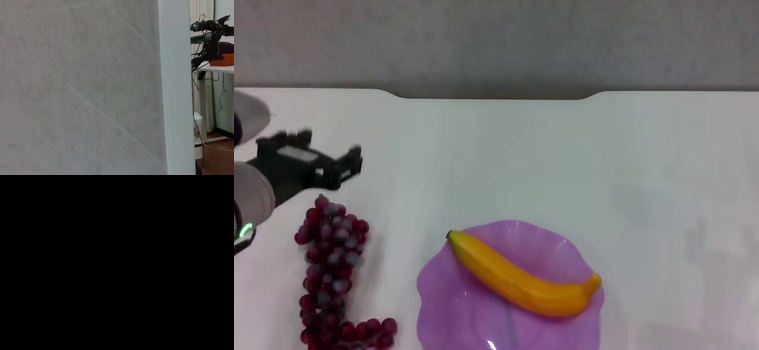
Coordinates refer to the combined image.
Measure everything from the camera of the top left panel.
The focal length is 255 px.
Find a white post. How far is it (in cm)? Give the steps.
Position in the image: (177, 101)
Opposite edges: (163, 101), (191, 100)
Apparent size = √((191 − 163)² + (101 − 100)²) = 28 px
Actual size ≈ 5.5 cm
Distance from the camera = focal length × actual size / apparent size = 255 × 5.5 / 28 = 50.1 cm
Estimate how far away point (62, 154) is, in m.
0.49
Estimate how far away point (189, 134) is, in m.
0.52
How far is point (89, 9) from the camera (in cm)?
45.9
